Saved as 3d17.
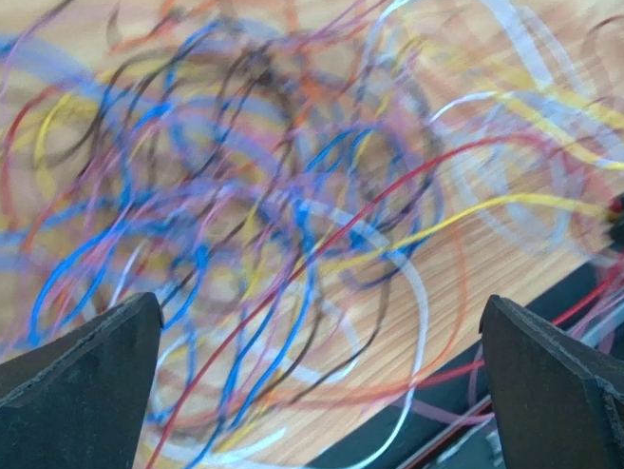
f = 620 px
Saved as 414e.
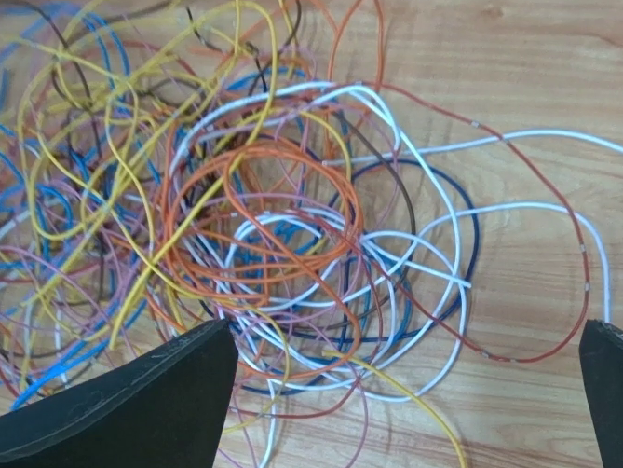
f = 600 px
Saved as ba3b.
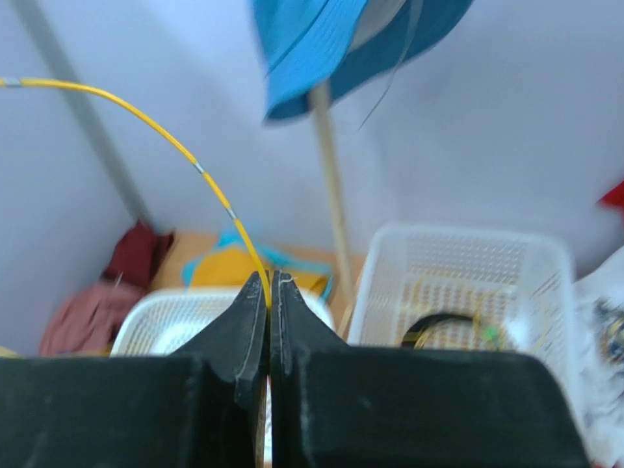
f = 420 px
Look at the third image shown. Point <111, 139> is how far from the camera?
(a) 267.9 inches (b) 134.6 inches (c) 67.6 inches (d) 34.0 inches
d
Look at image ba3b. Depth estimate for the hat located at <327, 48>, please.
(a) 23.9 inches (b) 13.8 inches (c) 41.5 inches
b
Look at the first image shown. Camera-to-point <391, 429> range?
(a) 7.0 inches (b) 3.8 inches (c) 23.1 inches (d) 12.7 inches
d
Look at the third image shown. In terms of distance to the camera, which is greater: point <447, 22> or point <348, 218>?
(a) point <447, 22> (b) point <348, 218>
b
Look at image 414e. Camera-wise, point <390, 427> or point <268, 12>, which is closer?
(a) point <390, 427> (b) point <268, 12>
a
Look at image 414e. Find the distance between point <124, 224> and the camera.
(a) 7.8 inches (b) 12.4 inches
b
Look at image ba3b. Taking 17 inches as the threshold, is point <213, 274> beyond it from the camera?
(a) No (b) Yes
b
